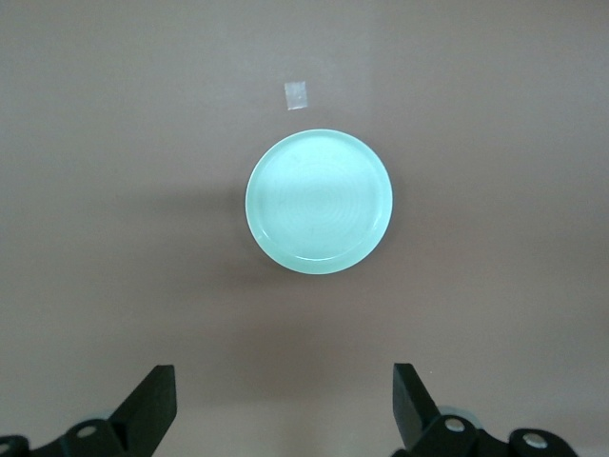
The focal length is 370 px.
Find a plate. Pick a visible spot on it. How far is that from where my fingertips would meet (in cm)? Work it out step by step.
Where the fingertips would meet: at (284, 372), depth ≈ 16.4 cm
Plate: at (320, 197), depth ≈ 47.1 cm
Ahead = object depth - fingertip depth = 47.1 - 16.4 = 30.7 cm
Right of the fingertips ≈ 2.7 cm
Down from the fingertips ≈ -10.7 cm
Straight-line distance = sqrt(ahead^2 + right^2 + down^2) = sqrt(30.7^2 + 2.7^2 + (-10.7)^2) = 32.6 cm
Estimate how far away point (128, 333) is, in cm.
49.8
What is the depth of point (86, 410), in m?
0.524
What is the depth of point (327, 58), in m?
0.426
